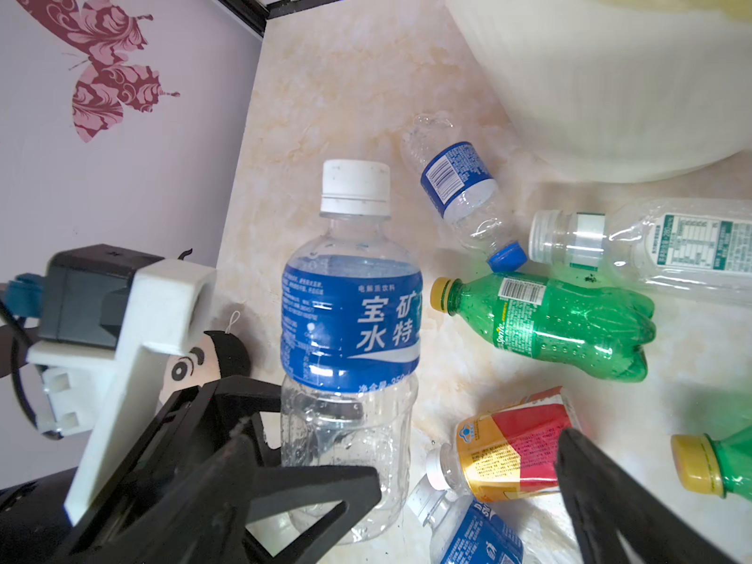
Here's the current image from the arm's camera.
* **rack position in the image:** can't see any rack
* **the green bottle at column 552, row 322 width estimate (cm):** 5.7
